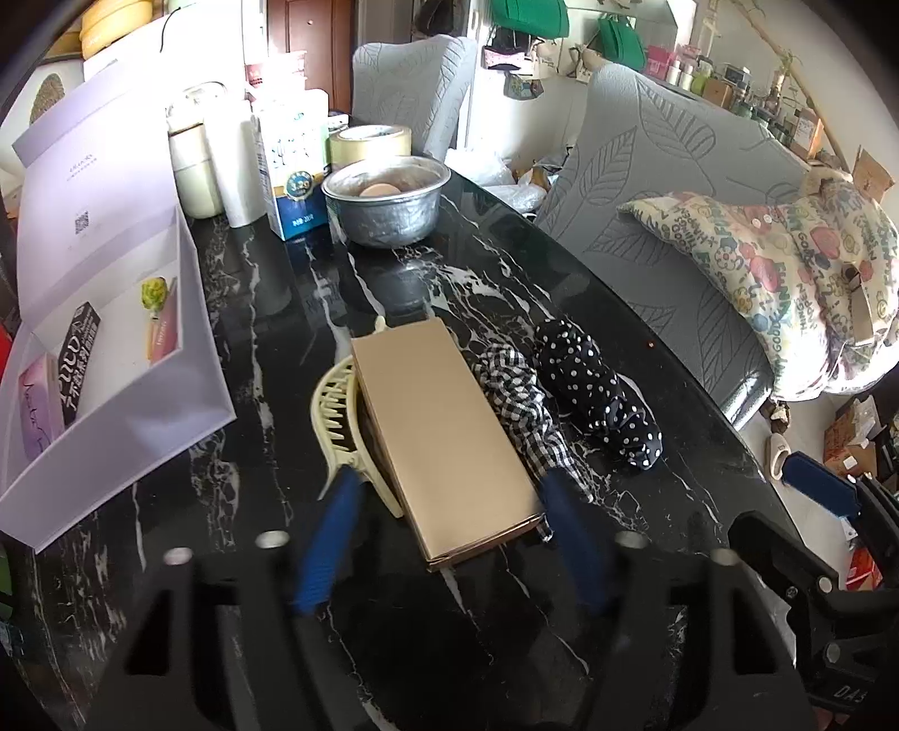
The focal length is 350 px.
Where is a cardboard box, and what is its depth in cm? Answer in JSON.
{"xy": [463, 488], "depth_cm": 11.4}
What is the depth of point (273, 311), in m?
0.211
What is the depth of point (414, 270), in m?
0.243
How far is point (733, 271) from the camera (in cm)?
21.3
